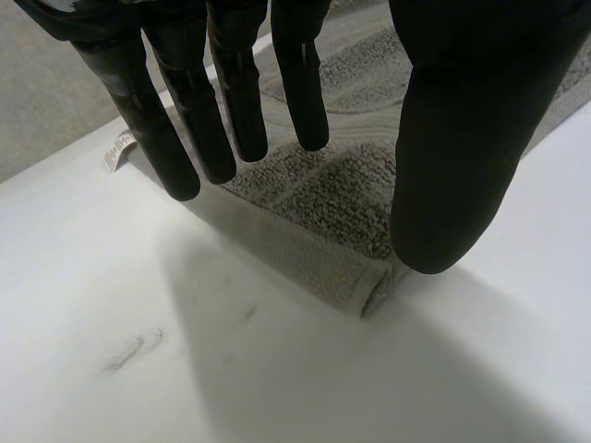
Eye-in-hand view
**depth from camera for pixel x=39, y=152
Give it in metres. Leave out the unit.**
0.580

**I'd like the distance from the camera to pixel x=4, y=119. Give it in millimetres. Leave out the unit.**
545

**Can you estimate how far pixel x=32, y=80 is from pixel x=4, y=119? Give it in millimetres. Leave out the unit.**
74

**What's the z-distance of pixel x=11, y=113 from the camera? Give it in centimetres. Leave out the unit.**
54.6

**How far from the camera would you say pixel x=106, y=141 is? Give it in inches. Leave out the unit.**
21.5

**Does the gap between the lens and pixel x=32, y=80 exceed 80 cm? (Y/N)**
N

